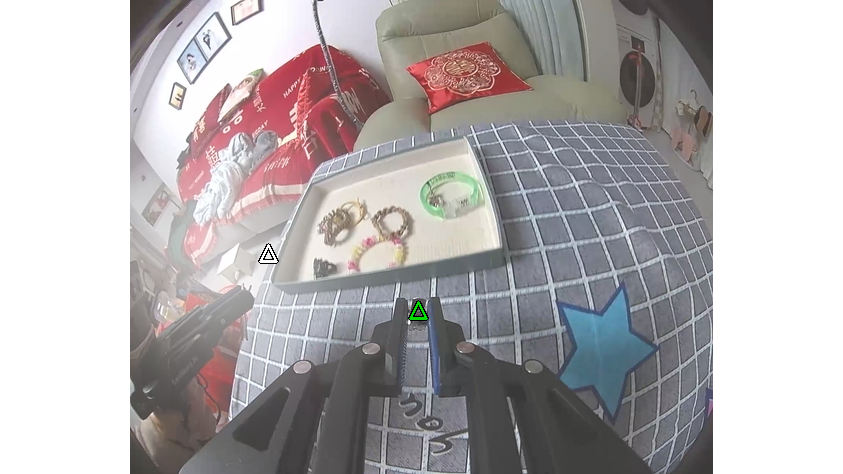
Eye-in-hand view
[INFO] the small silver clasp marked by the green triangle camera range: 5 inches.
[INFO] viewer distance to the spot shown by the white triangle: 53 inches.
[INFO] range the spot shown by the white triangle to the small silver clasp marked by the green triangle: 63 inches.
